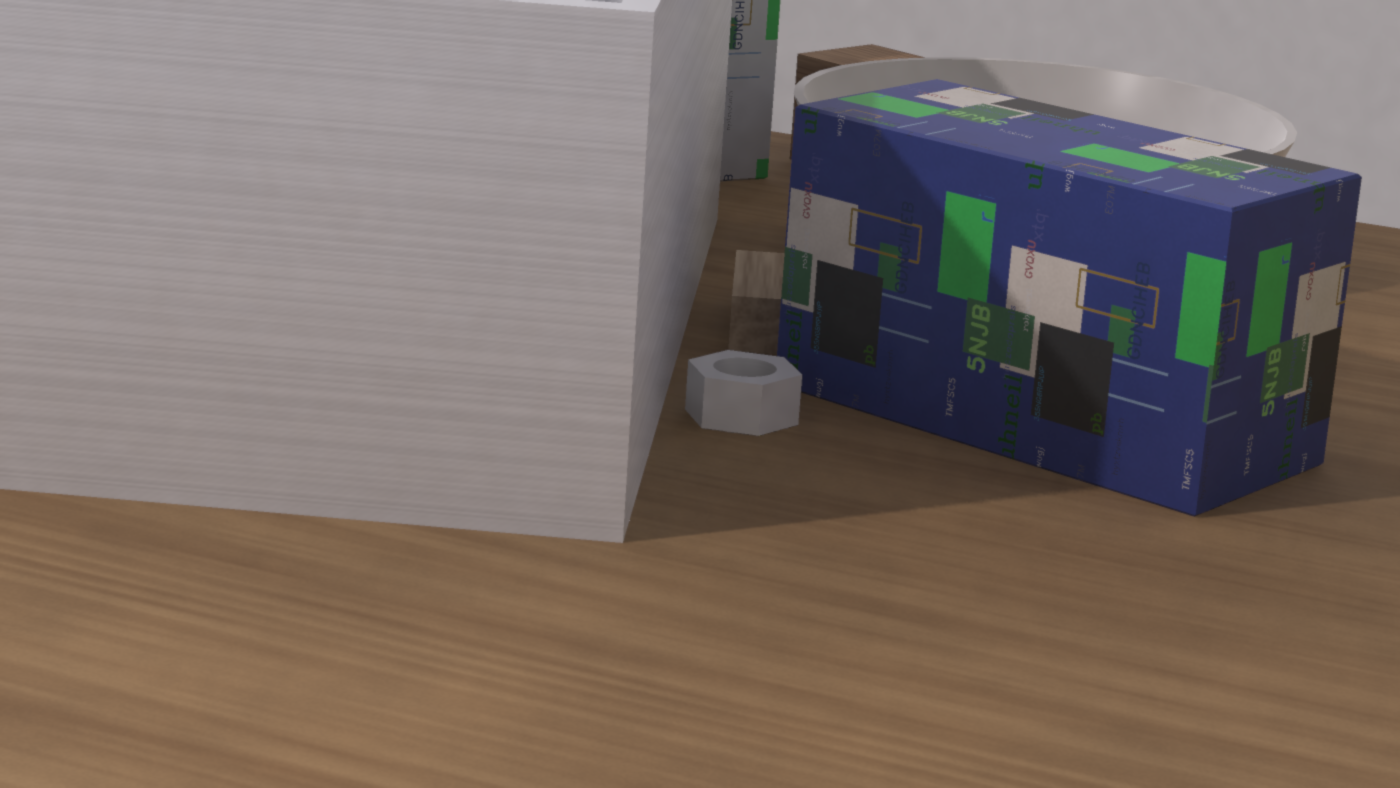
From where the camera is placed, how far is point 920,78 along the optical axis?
0.99 m

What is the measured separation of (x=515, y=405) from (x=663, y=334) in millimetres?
92

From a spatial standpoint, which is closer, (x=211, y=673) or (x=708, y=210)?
(x=211, y=673)

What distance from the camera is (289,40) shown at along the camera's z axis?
25.18 inches

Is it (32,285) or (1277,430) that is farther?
(1277,430)

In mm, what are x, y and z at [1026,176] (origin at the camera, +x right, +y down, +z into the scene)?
(79, -53, 722)

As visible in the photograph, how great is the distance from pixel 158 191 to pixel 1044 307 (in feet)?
0.71

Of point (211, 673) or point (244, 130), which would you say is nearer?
point (211, 673)

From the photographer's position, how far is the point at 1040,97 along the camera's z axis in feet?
3.28

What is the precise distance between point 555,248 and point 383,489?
6.9 cm

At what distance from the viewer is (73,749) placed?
1.794 feet

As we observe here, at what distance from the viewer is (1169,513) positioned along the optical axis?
71.1cm

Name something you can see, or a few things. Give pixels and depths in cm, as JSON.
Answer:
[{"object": "nut", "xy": [743, 392], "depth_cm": 74.4}]

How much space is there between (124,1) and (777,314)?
0.23 metres

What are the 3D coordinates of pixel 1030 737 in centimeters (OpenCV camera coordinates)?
(6.4, 6.7, 58.0)

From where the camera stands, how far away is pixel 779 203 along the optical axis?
3.214 feet

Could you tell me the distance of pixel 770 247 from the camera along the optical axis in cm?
92.5

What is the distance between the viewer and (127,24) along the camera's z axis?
0.64 metres
